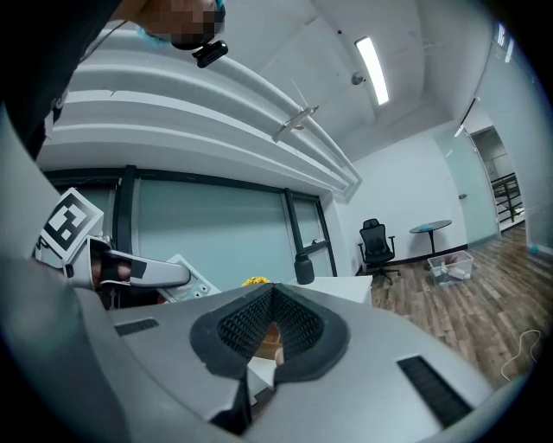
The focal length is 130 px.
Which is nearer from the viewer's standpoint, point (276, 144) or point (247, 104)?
point (247, 104)

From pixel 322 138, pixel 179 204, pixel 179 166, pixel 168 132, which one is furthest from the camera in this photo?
pixel 322 138

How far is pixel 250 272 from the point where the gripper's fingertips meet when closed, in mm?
1219

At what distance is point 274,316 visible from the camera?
9.0 centimetres

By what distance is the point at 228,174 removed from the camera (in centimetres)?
116.8

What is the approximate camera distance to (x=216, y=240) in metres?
1.08

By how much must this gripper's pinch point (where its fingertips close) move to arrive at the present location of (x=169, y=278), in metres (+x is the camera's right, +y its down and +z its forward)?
(-0.122, 0.018, 0.020)

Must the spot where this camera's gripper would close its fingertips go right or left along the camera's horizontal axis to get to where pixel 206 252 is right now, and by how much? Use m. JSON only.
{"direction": "left", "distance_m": 0.567}

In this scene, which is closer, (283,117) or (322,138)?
(322,138)

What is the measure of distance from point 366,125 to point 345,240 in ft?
9.33

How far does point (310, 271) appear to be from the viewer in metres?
0.89

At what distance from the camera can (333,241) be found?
2.22m

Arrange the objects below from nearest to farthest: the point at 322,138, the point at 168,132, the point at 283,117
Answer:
the point at 168,132
the point at 322,138
the point at 283,117

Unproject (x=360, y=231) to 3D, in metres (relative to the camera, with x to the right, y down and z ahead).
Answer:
(1.760, 0.230, 2.417)

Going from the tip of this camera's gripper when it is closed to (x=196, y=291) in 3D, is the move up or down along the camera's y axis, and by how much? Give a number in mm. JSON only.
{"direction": "down", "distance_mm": 44}

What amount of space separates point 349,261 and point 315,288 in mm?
1723

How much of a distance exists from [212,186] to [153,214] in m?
0.58

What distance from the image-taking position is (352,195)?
281.5 cm

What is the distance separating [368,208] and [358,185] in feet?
1.90

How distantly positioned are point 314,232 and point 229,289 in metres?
1.59

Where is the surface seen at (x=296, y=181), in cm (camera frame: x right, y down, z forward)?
(27.2, -49.5, 161.0)

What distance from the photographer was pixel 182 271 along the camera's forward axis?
14.4cm

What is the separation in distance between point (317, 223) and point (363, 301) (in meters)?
1.88

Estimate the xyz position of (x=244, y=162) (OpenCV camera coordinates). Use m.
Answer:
(-0.266, -0.493, 1.044)

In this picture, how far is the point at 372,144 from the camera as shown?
236.0 centimetres

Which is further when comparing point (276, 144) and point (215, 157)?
point (276, 144)

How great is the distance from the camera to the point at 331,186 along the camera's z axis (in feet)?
7.81
